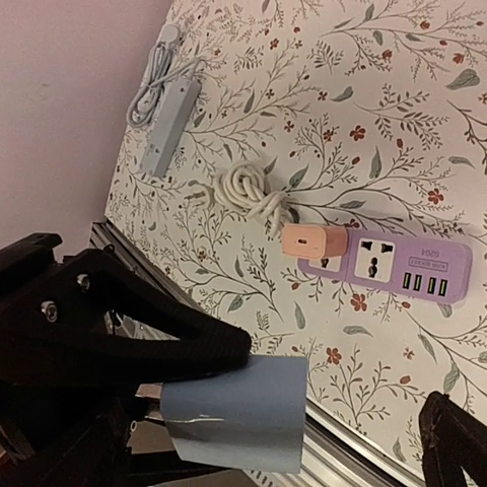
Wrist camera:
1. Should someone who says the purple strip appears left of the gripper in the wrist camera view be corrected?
yes
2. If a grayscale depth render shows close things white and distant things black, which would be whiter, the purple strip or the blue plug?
the blue plug
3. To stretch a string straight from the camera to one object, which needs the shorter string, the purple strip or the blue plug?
the blue plug
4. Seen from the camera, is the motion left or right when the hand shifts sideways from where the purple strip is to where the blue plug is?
left
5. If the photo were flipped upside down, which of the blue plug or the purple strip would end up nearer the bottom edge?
the purple strip
